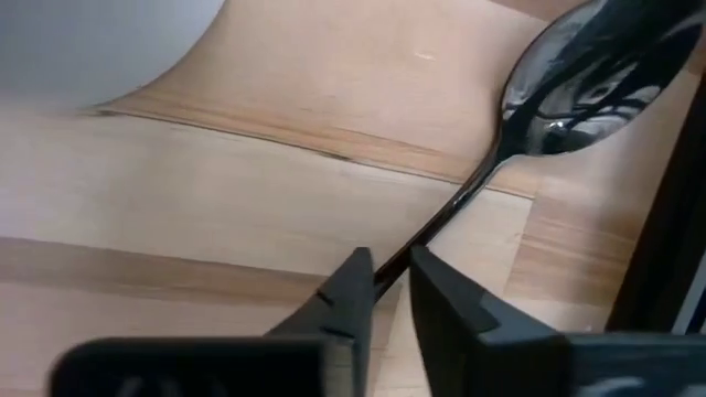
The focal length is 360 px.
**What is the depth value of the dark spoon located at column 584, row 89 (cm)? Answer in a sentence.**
In this image, the depth of the dark spoon located at column 584, row 89 is roughly 8.4 cm.

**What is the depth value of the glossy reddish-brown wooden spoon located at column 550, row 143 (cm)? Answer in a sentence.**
I can't tell, because I don't see any glossy reddish-brown wooden spoon.

